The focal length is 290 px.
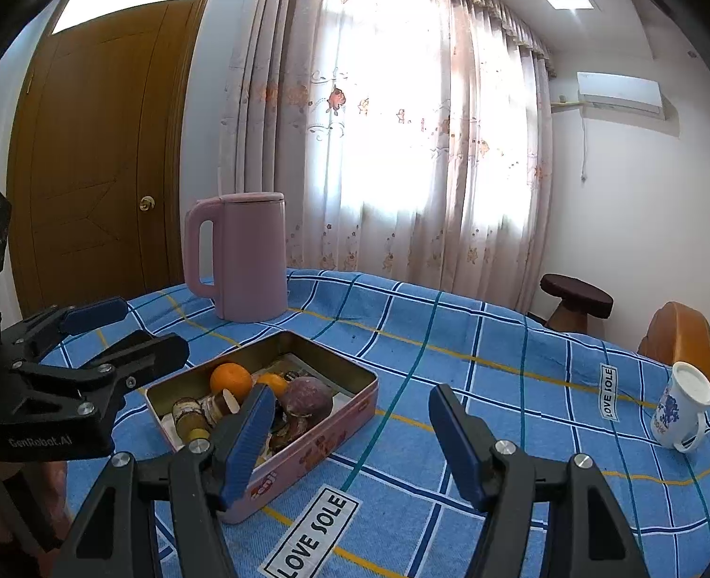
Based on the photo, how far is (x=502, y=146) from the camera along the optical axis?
62.04 inches

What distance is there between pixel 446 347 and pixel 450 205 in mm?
1199

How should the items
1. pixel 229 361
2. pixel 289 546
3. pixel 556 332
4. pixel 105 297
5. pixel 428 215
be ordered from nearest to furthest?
pixel 289 546
pixel 229 361
pixel 556 332
pixel 105 297
pixel 428 215

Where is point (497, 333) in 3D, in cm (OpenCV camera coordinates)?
(21.5, 6.4, 39.4)

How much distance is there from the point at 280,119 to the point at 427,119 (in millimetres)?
743

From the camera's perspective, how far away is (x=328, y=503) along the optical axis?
178 millimetres

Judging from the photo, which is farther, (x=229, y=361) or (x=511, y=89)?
(x=511, y=89)

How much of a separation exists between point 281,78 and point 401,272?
105.6 centimetres

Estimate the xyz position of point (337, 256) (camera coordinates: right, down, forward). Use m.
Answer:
(-0.072, -0.136, 1.203)

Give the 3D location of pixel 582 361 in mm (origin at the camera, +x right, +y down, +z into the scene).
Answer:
(339, 98, 320)

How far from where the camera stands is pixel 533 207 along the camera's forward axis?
1.870 m

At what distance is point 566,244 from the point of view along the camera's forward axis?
6.421 feet

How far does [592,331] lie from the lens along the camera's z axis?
1.630 meters

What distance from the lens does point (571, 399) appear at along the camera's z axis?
11.50 inches

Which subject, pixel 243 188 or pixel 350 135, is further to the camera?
pixel 350 135

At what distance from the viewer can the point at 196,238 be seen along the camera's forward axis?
39.6cm

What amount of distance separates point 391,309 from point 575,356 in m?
0.311

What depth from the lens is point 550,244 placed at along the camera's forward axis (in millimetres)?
2079

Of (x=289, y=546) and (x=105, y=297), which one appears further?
(x=105, y=297)

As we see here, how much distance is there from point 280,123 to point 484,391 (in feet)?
3.539

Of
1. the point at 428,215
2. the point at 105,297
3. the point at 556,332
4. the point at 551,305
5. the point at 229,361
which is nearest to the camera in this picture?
the point at 229,361

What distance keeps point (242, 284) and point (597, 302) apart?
6.734 feet

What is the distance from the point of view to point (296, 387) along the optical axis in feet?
0.829
